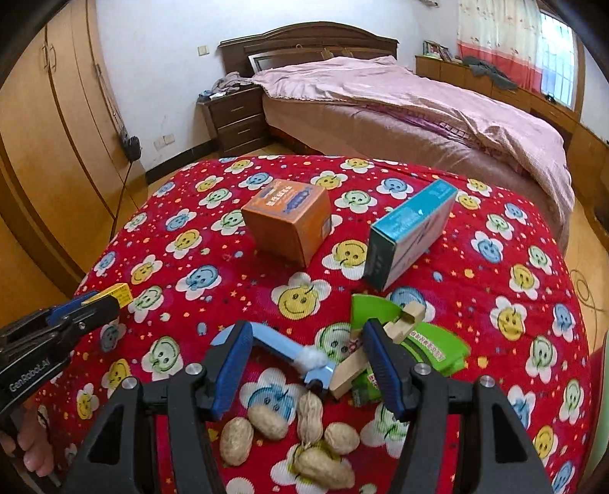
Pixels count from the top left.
Input: depth of the cloth near x=497, y=266 relative to the teal box near x=411, y=231, how much more
I need it in cm.
Output: 2.9
Input: does the spot at pixel x=403, y=142 sit closer to the lens than the spot at pixel x=257, y=208 does
Yes or no?
Output: No.
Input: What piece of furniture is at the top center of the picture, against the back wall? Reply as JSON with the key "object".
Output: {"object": "bed"}
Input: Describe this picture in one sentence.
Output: A gripper reaches over a round surface covered in a red flowery cloth, with two boxes, some peanuts and other small items on it, in a bedroom with a large wooden bed.
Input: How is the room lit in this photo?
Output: Brightly, with daylight from a window
Input: Camera-to-point near x=117, y=295 range (cm)?
Output: 13.6
